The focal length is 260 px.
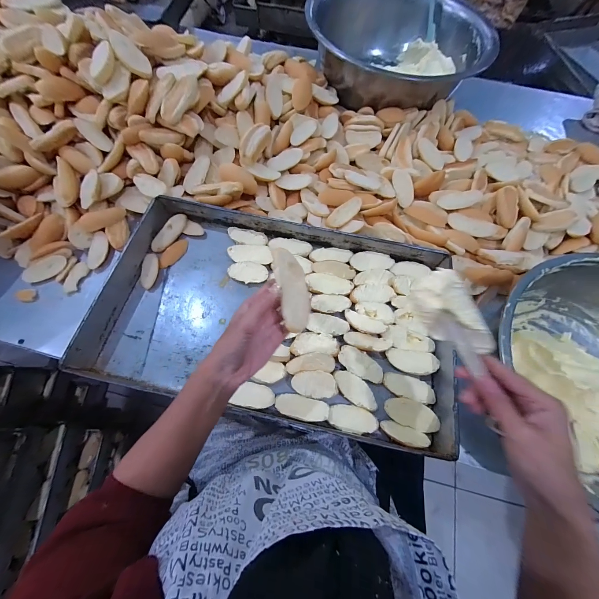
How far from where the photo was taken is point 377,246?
53.3cm

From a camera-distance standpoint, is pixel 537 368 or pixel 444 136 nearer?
pixel 537 368

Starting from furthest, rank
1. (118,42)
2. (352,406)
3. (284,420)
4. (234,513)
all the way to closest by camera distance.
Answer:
(118,42) > (352,406) > (284,420) > (234,513)

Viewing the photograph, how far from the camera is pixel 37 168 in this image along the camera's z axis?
520 mm

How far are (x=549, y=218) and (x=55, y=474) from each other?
1223mm

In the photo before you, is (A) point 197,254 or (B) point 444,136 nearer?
(A) point 197,254

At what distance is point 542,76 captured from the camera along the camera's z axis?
97.1 centimetres

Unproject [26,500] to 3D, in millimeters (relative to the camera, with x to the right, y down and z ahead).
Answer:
(-566, 416, 535)

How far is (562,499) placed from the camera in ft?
0.701

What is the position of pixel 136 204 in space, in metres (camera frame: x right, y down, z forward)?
(-0.365, -0.213, 0.577)

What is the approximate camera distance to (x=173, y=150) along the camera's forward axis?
0.528 meters

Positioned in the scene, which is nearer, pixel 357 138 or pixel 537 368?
pixel 537 368

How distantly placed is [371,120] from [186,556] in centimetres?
81.4

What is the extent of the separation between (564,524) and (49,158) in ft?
3.090

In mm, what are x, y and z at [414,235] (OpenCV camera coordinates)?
(249, -138, 561)

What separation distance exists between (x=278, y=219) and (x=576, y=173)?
0.769m

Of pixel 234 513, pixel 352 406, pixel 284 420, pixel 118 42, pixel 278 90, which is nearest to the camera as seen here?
pixel 234 513

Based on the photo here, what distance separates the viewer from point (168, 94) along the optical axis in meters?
0.498

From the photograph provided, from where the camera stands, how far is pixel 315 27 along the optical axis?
611 millimetres

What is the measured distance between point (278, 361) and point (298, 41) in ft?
4.726

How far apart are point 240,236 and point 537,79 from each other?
1.305 metres

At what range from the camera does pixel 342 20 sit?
2.305 feet

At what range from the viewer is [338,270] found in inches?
20.91
